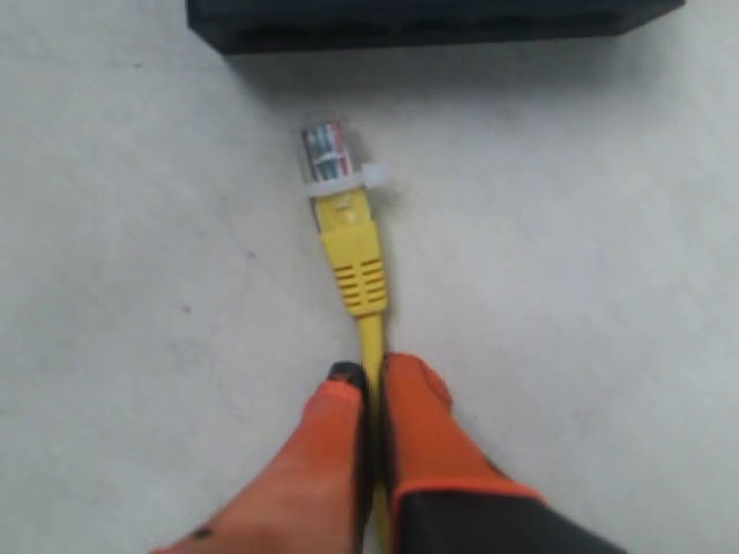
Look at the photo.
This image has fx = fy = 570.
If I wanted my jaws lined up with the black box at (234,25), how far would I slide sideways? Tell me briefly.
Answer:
For the black box: 2.3 cm left.
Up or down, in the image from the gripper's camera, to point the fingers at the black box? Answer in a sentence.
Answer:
Shift up.
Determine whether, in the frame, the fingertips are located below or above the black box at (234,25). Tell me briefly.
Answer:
The fingertips appear below the black box at (234,25) in the frame.
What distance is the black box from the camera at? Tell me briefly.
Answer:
About 9.1 cm from the camera.
